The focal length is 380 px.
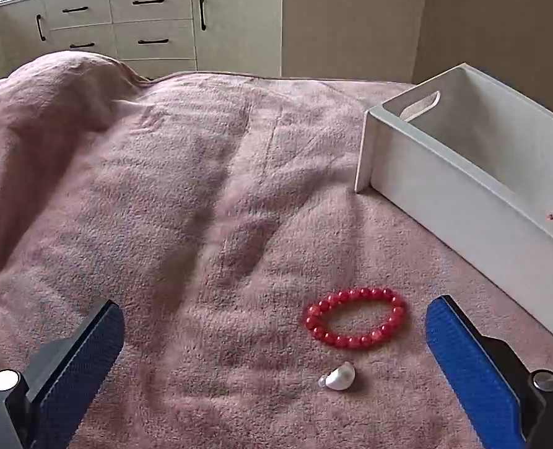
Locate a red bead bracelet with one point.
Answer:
[355, 318]

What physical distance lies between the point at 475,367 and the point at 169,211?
31.0cm

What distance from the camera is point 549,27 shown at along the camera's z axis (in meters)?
0.836

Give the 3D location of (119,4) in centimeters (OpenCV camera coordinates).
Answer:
(-61.7, -85.1, 121.2)

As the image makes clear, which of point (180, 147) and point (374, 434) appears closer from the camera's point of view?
point (374, 434)

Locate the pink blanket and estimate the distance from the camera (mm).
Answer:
(82,233), 311 mm

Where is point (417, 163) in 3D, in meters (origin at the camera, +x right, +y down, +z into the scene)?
(0.123, -0.052, 0.313)

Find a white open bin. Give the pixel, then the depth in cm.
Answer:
(503, 197), 24.3 cm

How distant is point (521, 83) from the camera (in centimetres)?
100.1

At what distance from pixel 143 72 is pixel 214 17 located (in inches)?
16.03

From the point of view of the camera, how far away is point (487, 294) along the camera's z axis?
0.971 feet

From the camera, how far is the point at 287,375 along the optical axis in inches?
10.31

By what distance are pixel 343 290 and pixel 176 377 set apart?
0.151 m

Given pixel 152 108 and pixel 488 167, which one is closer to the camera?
pixel 488 167

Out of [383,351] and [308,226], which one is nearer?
[383,351]

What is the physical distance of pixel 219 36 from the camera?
4.215 feet

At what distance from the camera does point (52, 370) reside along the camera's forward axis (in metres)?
0.074

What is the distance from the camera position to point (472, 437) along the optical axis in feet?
0.715

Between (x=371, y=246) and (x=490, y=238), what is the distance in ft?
0.351

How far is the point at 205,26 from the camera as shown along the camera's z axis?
1261 mm
